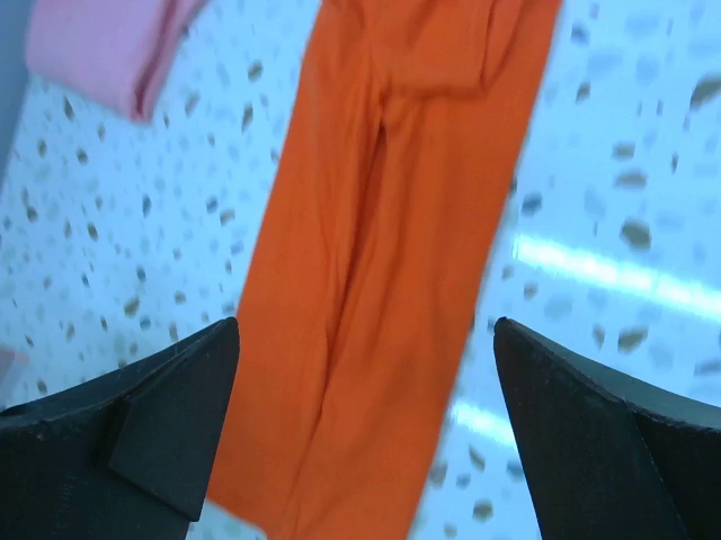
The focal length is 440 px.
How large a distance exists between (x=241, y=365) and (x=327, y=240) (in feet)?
0.473

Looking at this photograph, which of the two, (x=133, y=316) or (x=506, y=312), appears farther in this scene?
(x=133, y=316)

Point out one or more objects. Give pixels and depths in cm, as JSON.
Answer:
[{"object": "pink shirt", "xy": [107, 51], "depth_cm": 44.8}, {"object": "orange shirt", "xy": [395, 260], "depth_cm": 35.1}]

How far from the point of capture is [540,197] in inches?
12.61

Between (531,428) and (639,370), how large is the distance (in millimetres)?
224

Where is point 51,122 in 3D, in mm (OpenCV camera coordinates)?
(-388, -189, 533)

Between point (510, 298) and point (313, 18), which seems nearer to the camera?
point (510, 298)

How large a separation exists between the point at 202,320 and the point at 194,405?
13.42 inches

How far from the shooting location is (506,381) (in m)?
0.138

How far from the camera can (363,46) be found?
35.8cm

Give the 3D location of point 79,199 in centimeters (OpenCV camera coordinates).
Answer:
(-33.5, -8.9, 50.7)

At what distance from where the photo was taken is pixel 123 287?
0.474 m

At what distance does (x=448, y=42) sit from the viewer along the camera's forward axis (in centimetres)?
33.6

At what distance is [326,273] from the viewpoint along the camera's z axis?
1.215ft

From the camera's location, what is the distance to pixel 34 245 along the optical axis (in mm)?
534

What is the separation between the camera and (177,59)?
0.460m

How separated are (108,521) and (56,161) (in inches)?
23.08

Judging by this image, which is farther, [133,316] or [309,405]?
[133,316]
